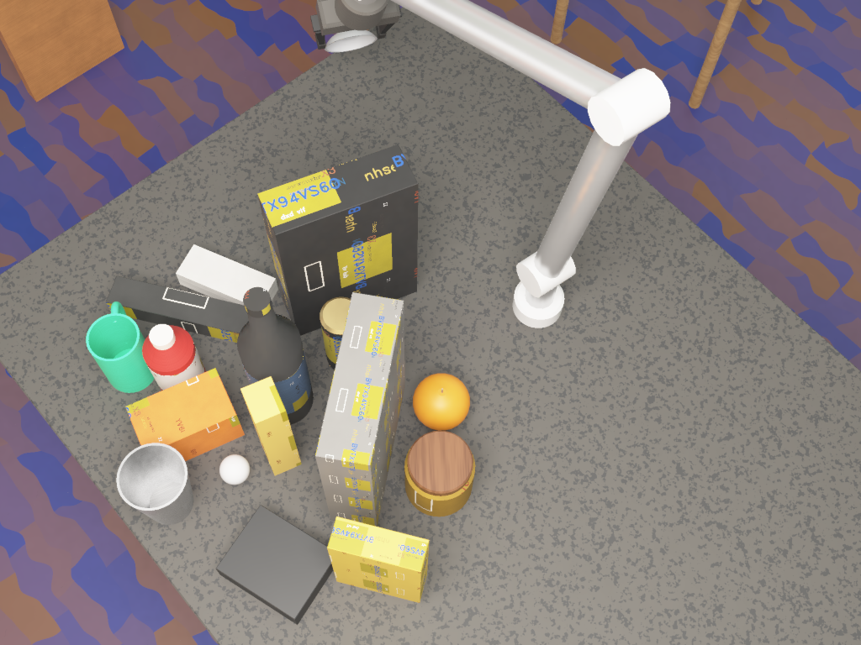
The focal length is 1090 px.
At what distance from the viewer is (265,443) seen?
1.305m

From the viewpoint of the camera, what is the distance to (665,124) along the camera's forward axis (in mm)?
2612

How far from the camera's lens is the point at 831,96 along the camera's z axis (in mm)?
2657

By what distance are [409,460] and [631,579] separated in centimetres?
32.3

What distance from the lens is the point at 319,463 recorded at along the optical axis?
117.9 centimetres

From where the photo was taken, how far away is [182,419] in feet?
4.493

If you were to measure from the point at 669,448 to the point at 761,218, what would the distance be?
1.218 metres

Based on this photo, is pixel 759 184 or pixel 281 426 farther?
pixel 759 184

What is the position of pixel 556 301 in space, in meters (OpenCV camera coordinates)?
(0.173, -0.030, 1.498)

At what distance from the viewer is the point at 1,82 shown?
8.637ft

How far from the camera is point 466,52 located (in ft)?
5.656

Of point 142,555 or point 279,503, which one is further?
point 142,555

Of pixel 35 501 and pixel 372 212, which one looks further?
pixel 35 501

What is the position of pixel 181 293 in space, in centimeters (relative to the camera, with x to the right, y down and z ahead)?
(-34.2, -4.0, 149.1)

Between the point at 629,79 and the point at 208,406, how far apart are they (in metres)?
0.676

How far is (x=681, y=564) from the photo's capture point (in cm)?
137.9

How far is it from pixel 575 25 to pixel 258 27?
2.612 feet
